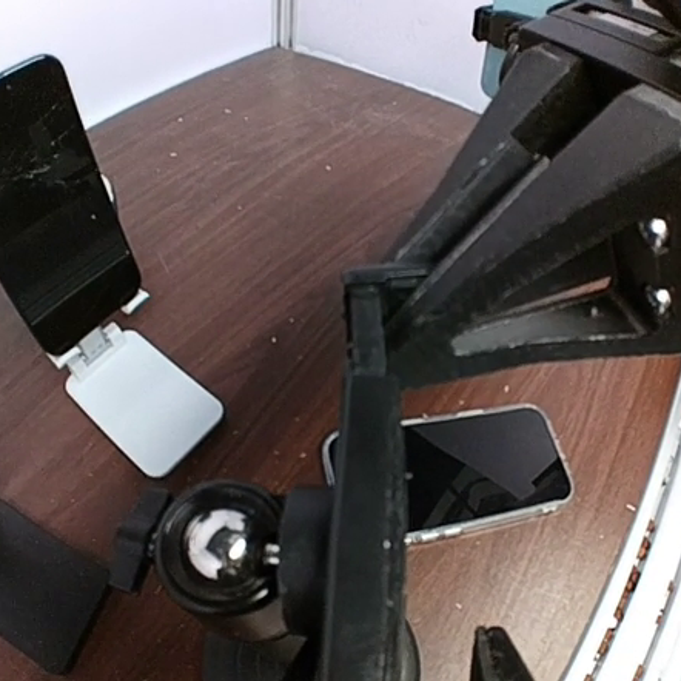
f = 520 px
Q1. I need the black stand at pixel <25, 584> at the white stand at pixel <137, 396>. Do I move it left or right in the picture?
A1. right

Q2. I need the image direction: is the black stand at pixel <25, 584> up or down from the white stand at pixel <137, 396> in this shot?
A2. down

